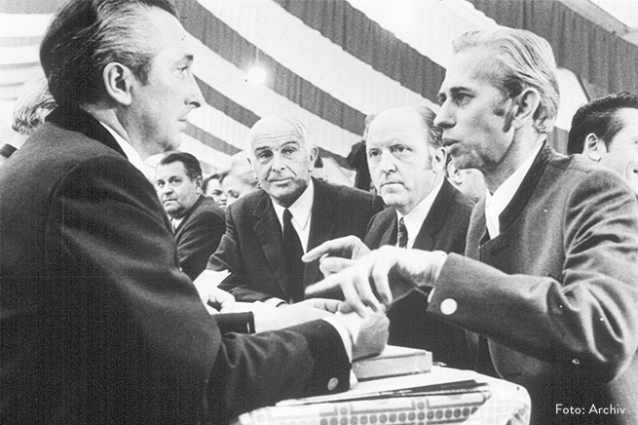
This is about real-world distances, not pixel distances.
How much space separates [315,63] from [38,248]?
0.92 meters

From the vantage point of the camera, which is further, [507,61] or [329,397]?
[507,61]

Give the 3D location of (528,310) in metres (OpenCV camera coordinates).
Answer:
(0.35, 0.16, 0.95)

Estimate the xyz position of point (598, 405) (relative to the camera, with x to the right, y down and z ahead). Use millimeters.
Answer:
(549, 378, 1109)

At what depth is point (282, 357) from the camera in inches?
35.0

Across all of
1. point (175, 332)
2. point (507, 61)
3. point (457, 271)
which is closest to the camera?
point (175, 332)

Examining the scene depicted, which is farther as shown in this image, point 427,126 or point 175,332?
point 427,126

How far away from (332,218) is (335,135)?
220 millimetres

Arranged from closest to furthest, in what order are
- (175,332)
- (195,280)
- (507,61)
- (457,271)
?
(175,332)
(457,271)
(507,61)
(195,280)

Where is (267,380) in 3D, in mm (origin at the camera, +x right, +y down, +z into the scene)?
(-78, 254, 853)

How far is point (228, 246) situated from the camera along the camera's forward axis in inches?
61.7

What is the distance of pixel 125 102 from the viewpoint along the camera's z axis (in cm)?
104

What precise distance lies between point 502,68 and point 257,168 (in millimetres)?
647

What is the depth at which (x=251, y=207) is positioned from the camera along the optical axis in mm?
1548

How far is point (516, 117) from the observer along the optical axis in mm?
1193

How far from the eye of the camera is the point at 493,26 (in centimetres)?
135

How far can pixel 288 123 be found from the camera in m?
1.46

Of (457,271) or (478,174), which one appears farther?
(478,174)

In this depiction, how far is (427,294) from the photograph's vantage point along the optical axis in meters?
1.24

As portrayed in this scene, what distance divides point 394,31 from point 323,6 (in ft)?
0.65

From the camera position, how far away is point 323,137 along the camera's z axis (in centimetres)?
148

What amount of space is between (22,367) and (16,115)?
1.11 metres

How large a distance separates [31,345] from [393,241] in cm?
81
